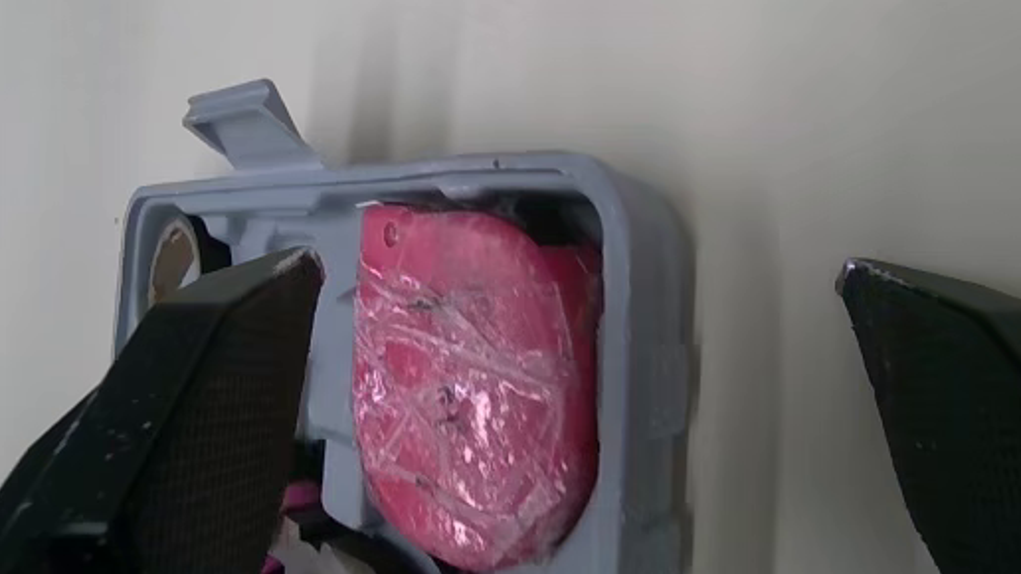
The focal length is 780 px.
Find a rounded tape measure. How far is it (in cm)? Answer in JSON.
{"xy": [471, 406], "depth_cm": 11.7}
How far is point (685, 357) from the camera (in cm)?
11.2
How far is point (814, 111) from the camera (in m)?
0.103
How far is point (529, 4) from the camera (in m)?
0.143
